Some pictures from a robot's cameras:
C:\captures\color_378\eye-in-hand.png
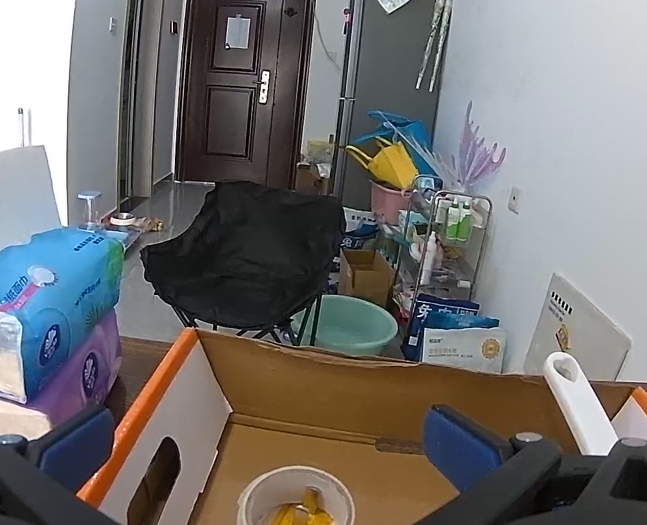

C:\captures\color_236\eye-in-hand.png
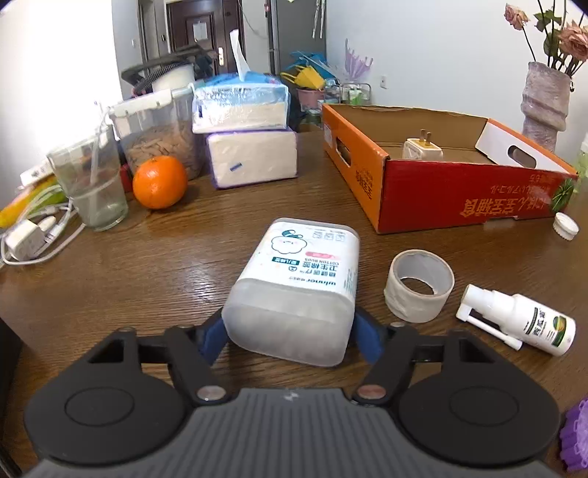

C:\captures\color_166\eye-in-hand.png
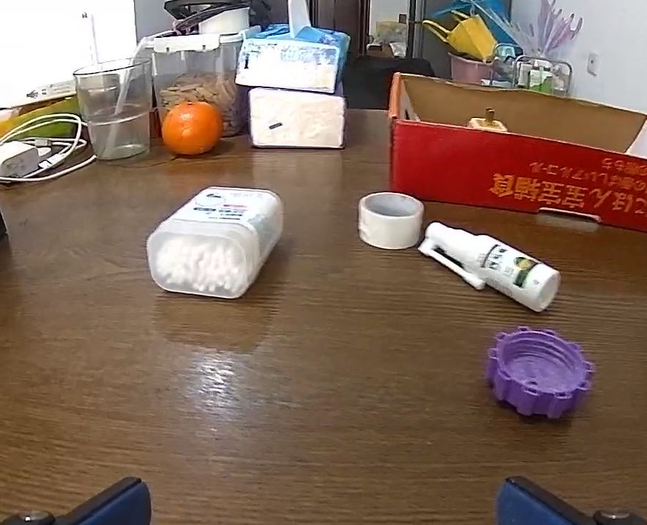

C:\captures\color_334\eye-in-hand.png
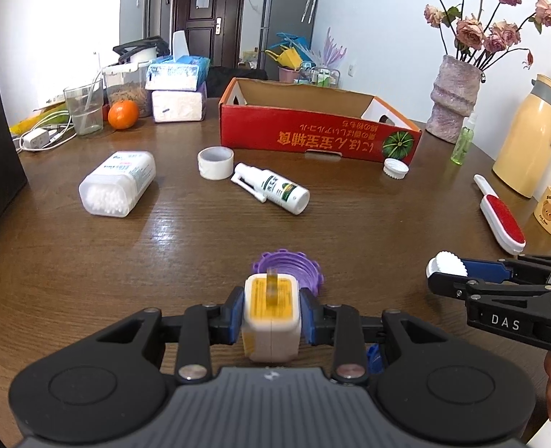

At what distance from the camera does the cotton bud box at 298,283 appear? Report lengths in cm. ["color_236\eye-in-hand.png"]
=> Around 12.8 cm
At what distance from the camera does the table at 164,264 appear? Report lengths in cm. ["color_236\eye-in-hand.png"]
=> Around 21.2 cm
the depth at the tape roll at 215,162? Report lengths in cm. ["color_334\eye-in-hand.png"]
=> Around 31.1 cm
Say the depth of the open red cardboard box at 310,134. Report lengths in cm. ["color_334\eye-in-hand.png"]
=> Around 38.3 cm
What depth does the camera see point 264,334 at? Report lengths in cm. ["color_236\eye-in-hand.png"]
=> Around 12.4 cm
